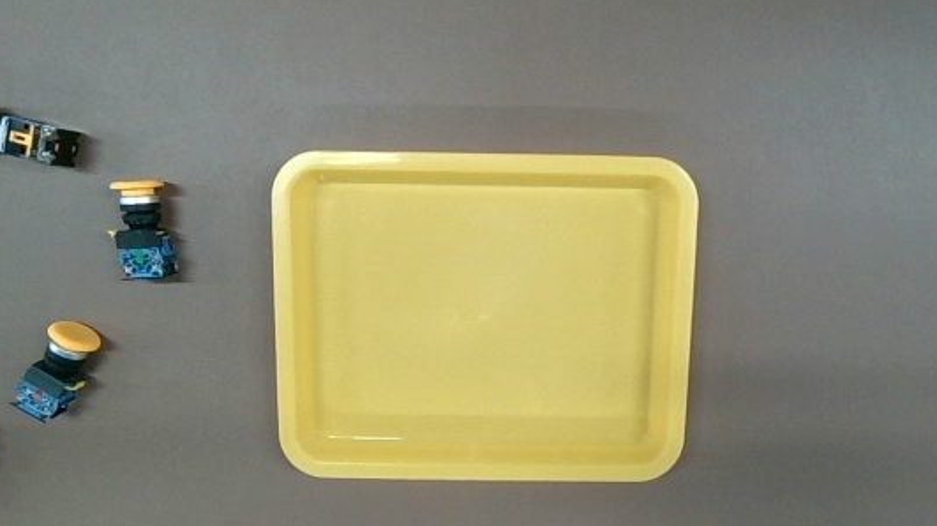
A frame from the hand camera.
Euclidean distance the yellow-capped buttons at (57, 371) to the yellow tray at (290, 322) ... 19 centimeters
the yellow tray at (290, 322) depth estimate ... 54 centimeters
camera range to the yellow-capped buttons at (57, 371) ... 55 centimeters
